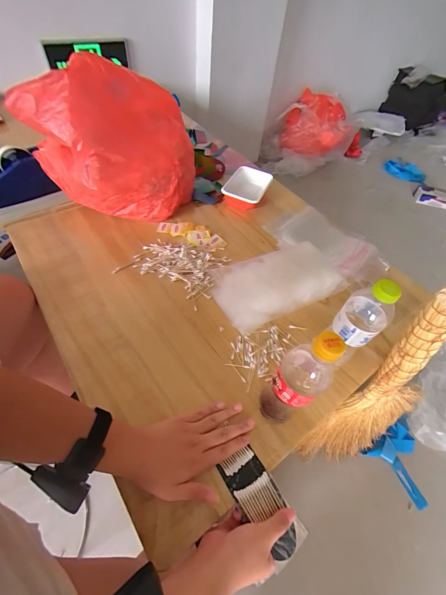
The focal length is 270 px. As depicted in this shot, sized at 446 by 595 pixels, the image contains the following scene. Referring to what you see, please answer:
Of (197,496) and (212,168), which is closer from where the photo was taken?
(197,496)

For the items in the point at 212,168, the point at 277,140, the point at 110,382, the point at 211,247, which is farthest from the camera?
the point at 277,140

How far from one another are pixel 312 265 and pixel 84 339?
0.483 metres

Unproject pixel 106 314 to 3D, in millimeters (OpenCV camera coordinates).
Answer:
(-237, 36, 554)

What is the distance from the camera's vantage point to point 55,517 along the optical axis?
0.764m

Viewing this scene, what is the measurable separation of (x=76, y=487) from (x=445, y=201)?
2.256m

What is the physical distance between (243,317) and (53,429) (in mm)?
357

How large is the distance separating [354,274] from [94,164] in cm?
62.4

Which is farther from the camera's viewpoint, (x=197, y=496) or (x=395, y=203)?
(x=395, y=203)

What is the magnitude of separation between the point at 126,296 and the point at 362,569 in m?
0.961

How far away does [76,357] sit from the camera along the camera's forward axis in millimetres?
500

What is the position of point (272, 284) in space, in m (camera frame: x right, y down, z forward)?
(0.106, -0.027, 0.576)

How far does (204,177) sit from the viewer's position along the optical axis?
0.892m

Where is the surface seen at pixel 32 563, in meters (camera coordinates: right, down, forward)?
(-0.228, 0.318, 0.326)

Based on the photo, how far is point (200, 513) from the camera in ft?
1.246

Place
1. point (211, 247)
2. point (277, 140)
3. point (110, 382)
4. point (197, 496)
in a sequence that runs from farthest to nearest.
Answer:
point (277, 140) > point (211, 247) > point (110, 382) > point (197, 496)

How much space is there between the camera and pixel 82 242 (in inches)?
26.17

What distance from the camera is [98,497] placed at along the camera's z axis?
2.486 feet

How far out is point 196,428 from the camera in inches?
16.71

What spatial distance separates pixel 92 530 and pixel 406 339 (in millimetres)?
865

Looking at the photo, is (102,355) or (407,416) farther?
(407,416)

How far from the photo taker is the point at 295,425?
1.504 ft

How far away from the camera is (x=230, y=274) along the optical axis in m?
0.606
